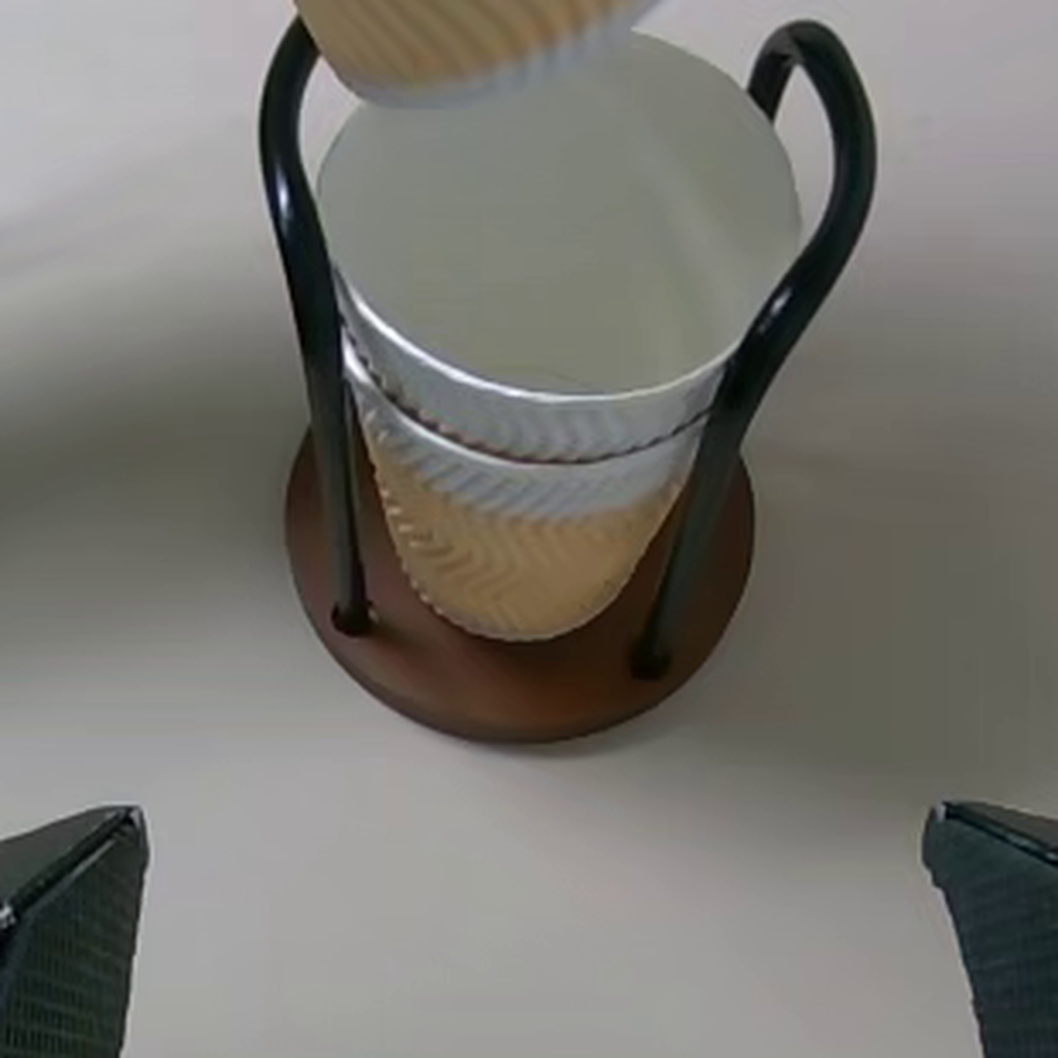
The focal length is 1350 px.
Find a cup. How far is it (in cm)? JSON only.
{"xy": [629, 247], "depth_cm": 20.9}
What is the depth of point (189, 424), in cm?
33.9
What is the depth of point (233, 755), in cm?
31.1
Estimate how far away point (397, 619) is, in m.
0.303
